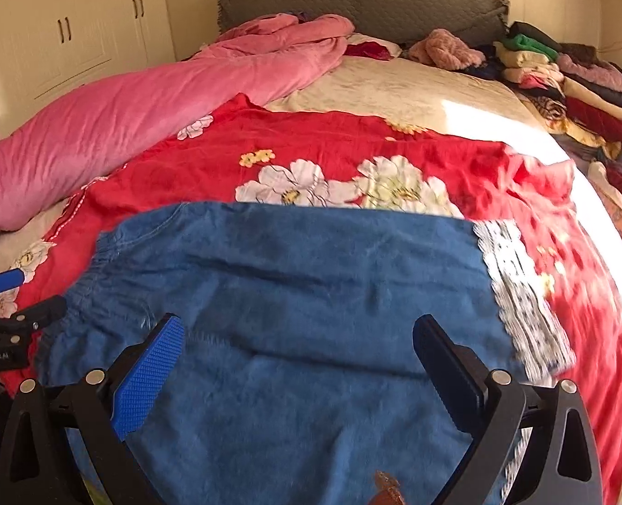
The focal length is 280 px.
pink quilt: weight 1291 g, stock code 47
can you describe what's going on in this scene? a gripper is held over a bed where a blue denim-looking garment with a lace edge is spread out on a red floral cloth. a pink quilt is bunched up on the left, and folded clothes are stacked on the right. there's a dark padded headboard at the back and pale cupboards in the corner.
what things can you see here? blue garment, red floral cloth, pink quilt, bed, headboard, piles of clothes, cupboards, gripper
Could you work out the distance between the grey headboard near (x=347, y=2) and the denim near (x=301, y=304)? Give it in inches. approx. 80.4 inches
I'd like the distance from the camera to the point at (x=75, y=188). Give it in inches. approx. 16.4 inches
Measure the straight-line distance from the point at (x=490, y=218) to the point at (x=176, y=29). Give it in inches. approx. 120.5 inches
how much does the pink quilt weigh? 1291 g
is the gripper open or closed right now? it's open, with a wide gap between the two fingers.
